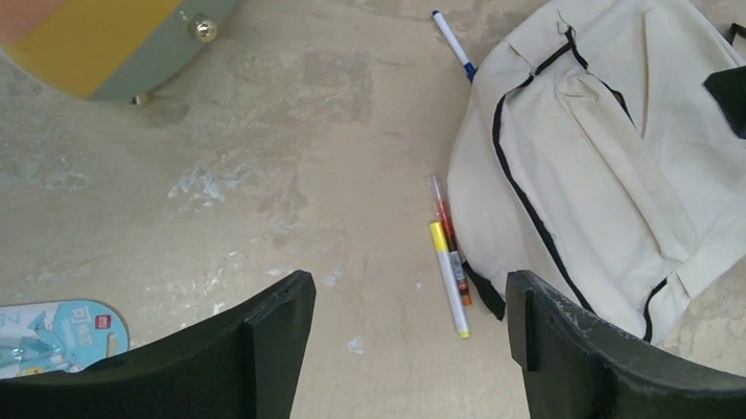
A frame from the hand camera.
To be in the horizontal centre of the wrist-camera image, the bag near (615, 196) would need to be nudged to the left.
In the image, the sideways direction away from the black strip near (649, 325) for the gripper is left.
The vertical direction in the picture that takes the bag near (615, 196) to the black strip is down.
